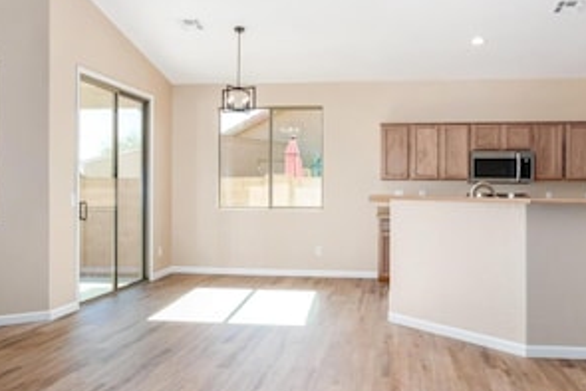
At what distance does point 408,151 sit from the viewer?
755cm

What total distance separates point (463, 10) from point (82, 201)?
4.44 meters

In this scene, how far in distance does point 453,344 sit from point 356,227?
3477mm

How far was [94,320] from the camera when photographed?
5269mm

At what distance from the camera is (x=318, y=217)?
25.9ft

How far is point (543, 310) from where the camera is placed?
13.5ft

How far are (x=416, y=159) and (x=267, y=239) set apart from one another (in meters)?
2.30

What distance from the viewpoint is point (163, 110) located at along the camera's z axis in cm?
788

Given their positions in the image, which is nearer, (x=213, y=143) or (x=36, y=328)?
(x=36, y=328)

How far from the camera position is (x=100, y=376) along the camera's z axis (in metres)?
3.73

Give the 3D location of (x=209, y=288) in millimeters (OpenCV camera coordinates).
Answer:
(-981, 1100, 6884)

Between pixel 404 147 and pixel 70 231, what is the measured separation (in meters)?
4.23

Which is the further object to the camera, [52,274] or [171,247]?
[171,247]

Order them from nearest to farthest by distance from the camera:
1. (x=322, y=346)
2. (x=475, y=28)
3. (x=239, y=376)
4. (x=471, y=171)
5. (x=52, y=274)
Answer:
(x=239, y=376)
(x=322, y=346)
(x=52, y=274)
(x=475, y=28)
(x=471, y=171)

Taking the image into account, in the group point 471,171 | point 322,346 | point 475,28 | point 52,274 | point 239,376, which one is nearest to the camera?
point 239,376

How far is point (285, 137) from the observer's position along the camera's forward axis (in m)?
8.08

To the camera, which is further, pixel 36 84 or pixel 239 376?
pixel 36 84

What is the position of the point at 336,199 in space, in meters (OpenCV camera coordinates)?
(0.61, 0.05, 7.88)

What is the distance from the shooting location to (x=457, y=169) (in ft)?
24.4

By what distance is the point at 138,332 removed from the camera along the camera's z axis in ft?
15.9

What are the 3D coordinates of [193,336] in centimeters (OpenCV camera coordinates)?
(-80, 114, 472)

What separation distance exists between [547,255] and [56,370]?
3.45 metres

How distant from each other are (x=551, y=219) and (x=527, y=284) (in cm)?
50
